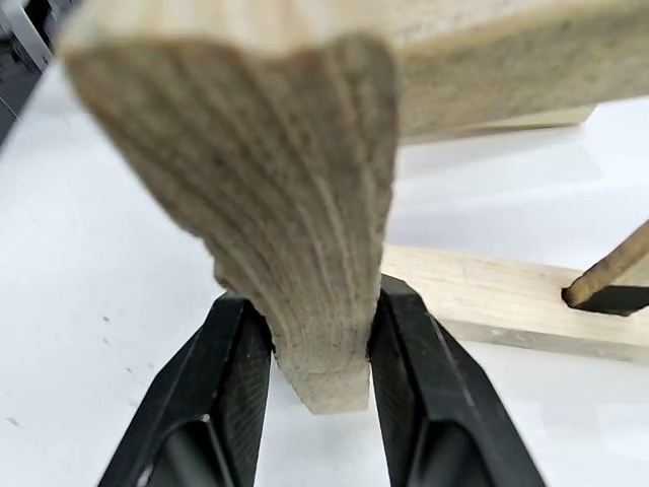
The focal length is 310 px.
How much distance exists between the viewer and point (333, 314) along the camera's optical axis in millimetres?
67

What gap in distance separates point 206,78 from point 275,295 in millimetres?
38

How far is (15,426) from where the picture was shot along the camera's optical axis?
0.497ft

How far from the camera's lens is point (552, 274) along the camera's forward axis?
14.6 cm

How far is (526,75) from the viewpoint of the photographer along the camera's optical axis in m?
0.047

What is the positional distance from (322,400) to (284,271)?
76 mm

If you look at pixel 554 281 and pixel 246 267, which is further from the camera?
pixel 554 281

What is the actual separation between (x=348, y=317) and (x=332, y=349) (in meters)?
0.015

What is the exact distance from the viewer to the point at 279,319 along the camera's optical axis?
0.068 meters

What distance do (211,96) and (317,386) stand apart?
0.089 meters

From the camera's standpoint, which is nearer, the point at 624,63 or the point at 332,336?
the point at 624,63

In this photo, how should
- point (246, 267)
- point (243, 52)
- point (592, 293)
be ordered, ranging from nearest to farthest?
point (243, 52), point (246, 267), point (592, 293)

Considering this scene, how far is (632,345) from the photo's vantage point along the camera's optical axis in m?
0.133

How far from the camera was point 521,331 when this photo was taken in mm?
137

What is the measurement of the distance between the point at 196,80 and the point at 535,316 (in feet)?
0.513

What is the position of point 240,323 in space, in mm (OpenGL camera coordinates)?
(-18, -13, -67)

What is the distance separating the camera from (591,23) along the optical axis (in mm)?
41

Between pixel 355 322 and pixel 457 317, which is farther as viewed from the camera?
pixel 457 317

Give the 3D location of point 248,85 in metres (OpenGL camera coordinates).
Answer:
(-0.009, 0.022, -0.038)

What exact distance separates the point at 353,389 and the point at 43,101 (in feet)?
1.375

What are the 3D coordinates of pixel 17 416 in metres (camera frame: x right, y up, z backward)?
(-0.156, -0.079, -0.154)

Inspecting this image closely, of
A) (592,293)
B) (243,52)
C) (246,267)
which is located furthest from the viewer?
(592,293)

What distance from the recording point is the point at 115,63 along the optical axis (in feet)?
0.116
